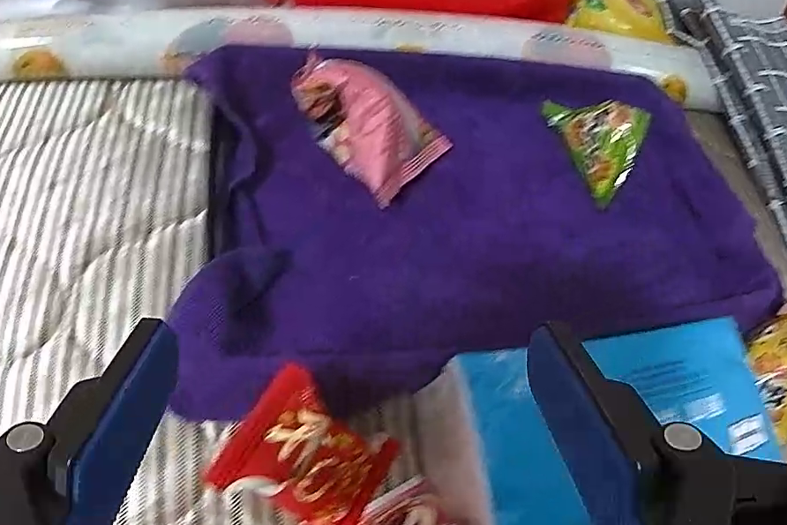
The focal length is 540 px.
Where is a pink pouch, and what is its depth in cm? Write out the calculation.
Position in the image: (367, 121)
Edges: (307, 63), (417, 176)
Apparent size = √((417 - 307)² + (176 - 63)²) = 158 px
Real size ≈ 8.6 cm
Depth = focal length × real size / apparent size = 540 × 8.6 / 158 = 29.4 cm
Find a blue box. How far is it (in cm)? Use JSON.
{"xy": [525, 485], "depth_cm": 15.5}
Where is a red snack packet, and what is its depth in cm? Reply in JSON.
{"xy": [305, 458], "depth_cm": 17.2}
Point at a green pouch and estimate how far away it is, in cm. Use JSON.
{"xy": [601, 135], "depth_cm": 31.5}
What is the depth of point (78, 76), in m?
0.322
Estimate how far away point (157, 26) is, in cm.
31.5
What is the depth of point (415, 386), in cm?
21.9
